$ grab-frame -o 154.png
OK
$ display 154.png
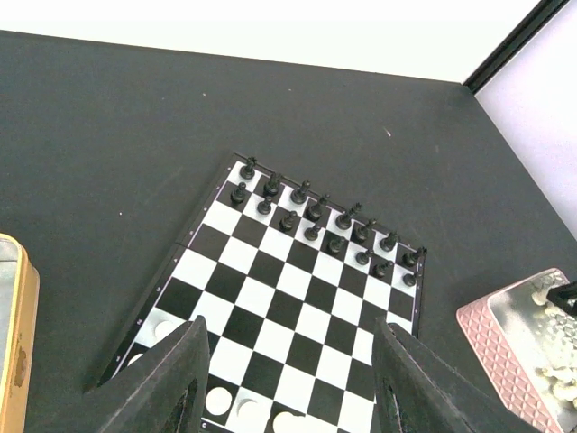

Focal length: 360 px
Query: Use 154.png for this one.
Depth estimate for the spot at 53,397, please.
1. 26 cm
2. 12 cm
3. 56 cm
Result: 1.
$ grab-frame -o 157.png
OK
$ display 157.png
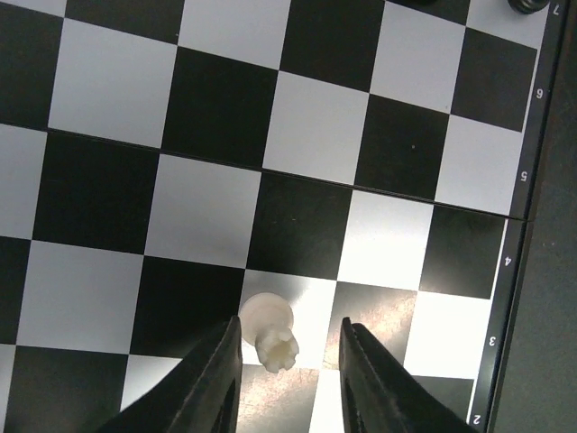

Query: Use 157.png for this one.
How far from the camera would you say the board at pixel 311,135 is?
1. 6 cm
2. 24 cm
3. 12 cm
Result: 3.
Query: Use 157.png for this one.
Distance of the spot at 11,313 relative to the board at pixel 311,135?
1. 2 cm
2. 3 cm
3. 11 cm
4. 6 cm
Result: 3.
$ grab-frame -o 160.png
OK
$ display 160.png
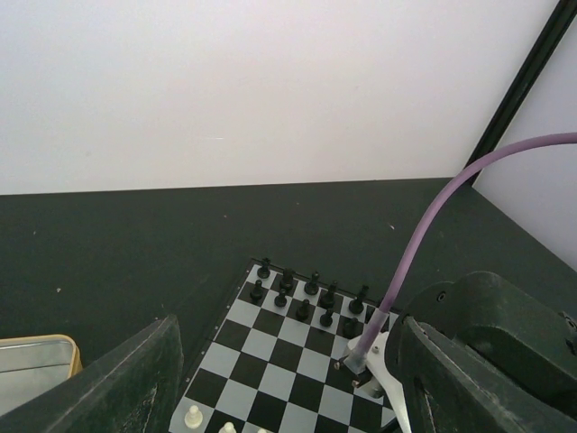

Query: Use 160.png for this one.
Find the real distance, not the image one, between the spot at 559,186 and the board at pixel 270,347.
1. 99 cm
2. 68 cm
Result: 2.
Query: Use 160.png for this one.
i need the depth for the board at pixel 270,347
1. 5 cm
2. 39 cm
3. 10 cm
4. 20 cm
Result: 2.
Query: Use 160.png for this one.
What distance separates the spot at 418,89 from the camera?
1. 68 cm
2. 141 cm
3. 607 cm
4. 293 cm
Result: 1.
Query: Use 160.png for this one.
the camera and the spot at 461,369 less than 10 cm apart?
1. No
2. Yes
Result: 2.
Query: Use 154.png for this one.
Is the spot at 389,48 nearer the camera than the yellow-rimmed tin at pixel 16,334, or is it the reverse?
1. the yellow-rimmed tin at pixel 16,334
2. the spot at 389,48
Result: 1.
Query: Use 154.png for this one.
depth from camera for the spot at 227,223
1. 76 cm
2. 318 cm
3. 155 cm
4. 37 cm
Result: 4.
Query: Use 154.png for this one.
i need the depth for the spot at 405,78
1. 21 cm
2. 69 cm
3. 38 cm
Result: 2.
